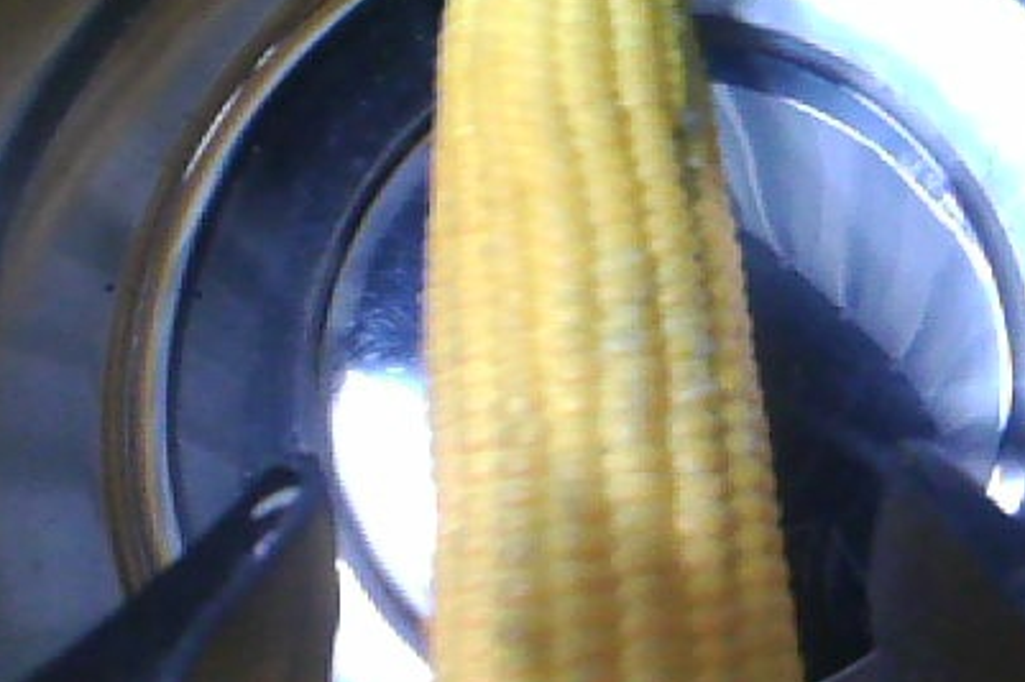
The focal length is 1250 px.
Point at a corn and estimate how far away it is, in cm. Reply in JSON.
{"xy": [617, 660], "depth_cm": 13.1}
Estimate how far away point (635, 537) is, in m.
0.14
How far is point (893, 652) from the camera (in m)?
0.10
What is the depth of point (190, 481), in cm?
22.1
